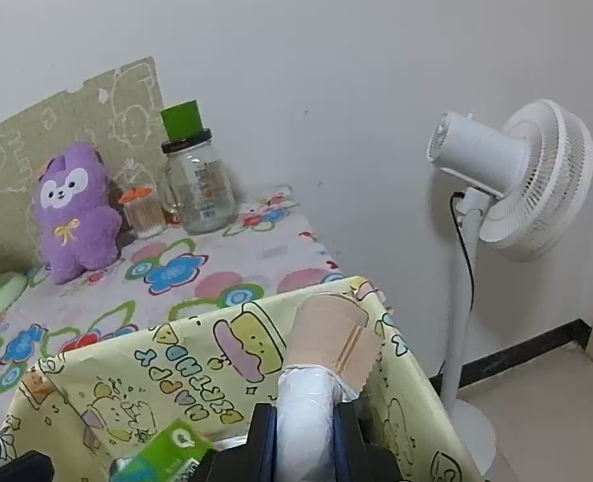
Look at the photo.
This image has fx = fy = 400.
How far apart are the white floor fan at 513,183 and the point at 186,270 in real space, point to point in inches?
19.9 inches.
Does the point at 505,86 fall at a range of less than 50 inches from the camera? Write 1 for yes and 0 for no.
1
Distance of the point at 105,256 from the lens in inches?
21.5 inches.
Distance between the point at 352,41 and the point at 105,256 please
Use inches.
21.0 inches.
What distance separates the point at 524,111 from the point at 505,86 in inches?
6.1 inches.
